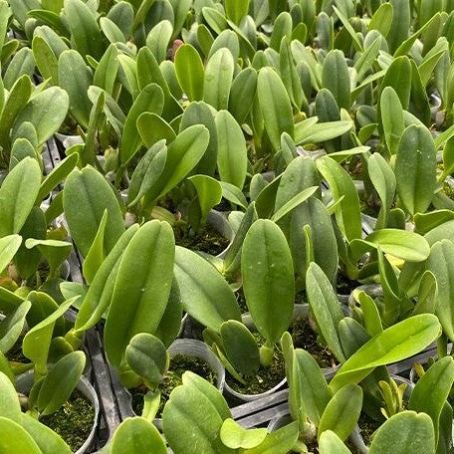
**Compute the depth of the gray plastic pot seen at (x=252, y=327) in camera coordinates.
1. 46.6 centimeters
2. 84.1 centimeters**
2.

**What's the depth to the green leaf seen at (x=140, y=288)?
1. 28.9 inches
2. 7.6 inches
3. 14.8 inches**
1.

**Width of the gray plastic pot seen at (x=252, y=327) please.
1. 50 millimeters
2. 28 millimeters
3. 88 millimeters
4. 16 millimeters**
3.

